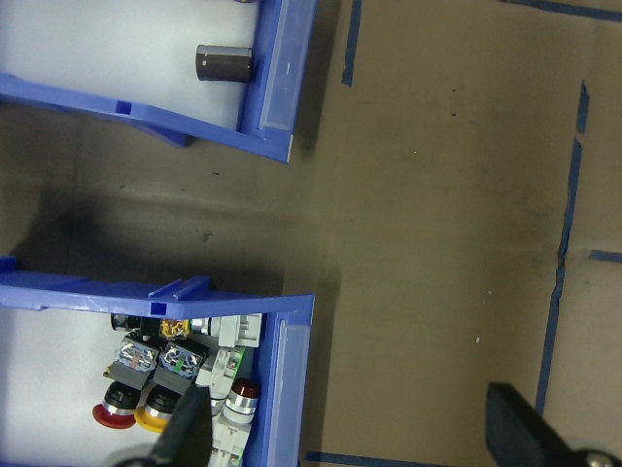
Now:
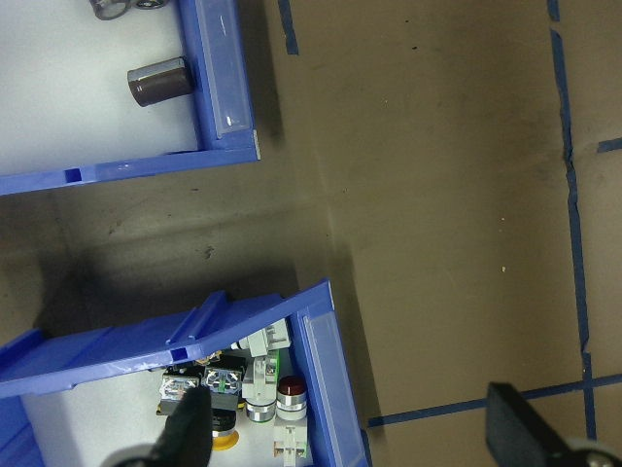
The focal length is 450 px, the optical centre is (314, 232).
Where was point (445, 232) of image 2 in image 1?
[433, 287]
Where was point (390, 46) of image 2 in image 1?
[433, 105]
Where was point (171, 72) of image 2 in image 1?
[238, 58]
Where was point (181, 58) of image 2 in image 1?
[250, 50]
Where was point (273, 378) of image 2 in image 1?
[232, 373]
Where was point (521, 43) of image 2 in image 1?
[546, 141]
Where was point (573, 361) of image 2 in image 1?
hidden
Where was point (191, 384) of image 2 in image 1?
[150, 356]
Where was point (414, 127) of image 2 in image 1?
[433, 183]
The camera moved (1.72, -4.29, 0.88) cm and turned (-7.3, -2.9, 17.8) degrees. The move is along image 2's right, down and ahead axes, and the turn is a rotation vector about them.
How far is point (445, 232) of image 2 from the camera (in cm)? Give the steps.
In image 1: (433, 287)
Lens distortion: small
Without the rotation = (433, 287) rotated by (7.3, 2.9, -17.8) degrees = (460, 188)
Disparity in y = 188 − 232 = -44 px
Pixels from centre = 188 − 232 = -44 px
Depth = (focal length × move down − pixels from centre × move ahead) ÷ disparity = (450 × (-4.29) − (-44) × 0.88) ÷ (-44) = (-1930.5 − (-38.72)) ÷ (-44) = -1891.78 ÷ (-44) = 43.0 cm
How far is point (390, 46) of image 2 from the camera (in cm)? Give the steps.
In image 1: (433, 105)
Lens distortion: small
Without the rotation = (433, 105) rotated by (7.3, 2.9, -17.8) degrees = (407, 3)
Disparity in y = 3 − 46 = -43 px
Pixels from centre = 3 − 232 = -229 px
Depth = (focal length × move down − pixels from centre × move ahead) ÷ disparity = (450 × (-4.29) − (-229) × 0.88) ÷ (-43) = (-1930.5 − (-201.52)) ÷ (-43) = -1728.98 ÷ (-43) = 40.2 cm
